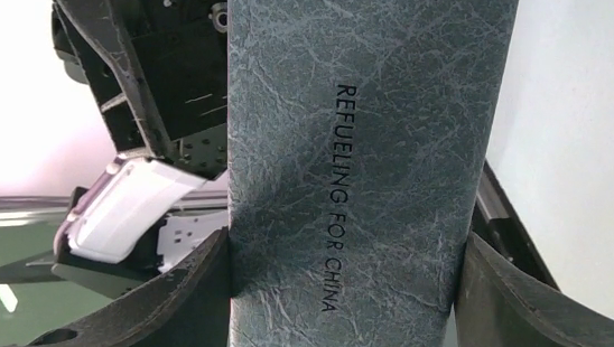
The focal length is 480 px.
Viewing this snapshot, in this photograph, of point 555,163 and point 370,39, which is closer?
point 370,39

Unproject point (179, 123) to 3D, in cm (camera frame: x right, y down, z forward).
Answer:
(-6.0, -2.4, 23.6)

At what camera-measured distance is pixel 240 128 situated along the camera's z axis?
11.8 centimetres

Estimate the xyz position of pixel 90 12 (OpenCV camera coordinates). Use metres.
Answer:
(-0.085, -0.063, 0.199)

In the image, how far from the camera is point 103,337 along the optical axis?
0.072m

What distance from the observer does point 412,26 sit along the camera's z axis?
0.103 metres

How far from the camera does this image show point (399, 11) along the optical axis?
10.3cm

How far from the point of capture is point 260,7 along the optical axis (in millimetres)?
108

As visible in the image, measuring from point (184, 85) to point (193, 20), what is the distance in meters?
0.032

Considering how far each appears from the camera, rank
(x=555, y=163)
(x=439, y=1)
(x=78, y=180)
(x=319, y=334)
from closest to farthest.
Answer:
(x=439, y=1), (x=319, y=334), (x=555, y=163), (x=78, y=180)

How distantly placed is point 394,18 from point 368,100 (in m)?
0.019

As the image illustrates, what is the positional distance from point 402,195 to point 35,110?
78.7 cm

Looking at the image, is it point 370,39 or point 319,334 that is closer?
point 370,39

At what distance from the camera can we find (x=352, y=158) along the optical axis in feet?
0.378

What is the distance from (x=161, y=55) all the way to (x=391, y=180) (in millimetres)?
155

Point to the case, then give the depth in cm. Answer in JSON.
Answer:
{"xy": [355, 137], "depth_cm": 11.4}

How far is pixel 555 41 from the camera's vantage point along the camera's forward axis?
0.352m

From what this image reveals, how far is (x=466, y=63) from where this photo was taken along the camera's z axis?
10.4 centimetres
